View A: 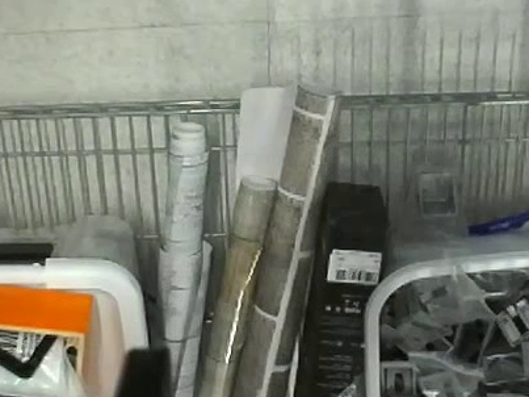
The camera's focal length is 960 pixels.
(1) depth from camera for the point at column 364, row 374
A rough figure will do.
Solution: 995 mm
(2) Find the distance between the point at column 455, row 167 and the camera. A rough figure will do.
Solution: 1078 mm
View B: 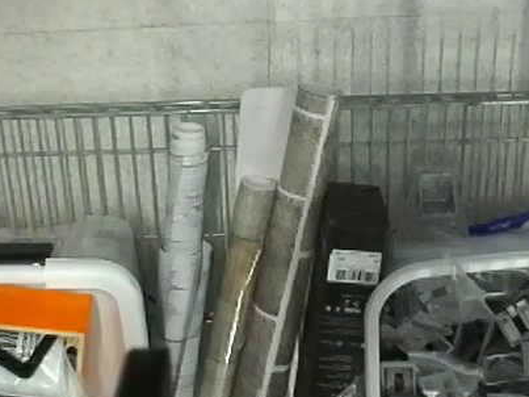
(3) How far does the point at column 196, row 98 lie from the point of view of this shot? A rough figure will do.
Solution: 1157 mm
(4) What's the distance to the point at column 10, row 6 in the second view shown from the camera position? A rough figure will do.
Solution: 1115 mm
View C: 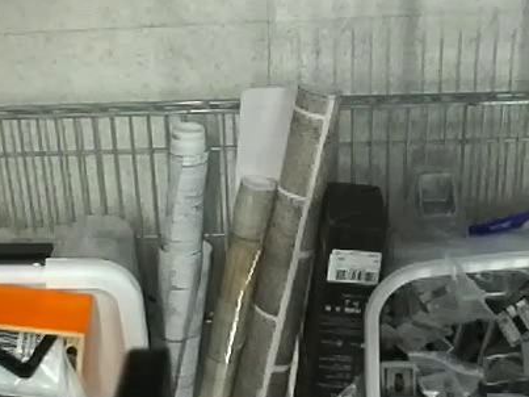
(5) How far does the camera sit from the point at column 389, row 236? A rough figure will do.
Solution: 983 mm
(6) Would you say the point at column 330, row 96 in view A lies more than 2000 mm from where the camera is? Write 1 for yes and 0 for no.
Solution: 0
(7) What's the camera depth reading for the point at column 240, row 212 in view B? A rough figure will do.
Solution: 1043 mm
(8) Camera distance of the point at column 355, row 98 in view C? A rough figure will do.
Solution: 1055 mm
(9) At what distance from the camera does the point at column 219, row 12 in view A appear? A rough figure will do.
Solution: 1122 mm
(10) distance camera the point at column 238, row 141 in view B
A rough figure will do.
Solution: 1027 mm
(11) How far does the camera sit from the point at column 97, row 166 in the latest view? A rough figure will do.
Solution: 1086 mm
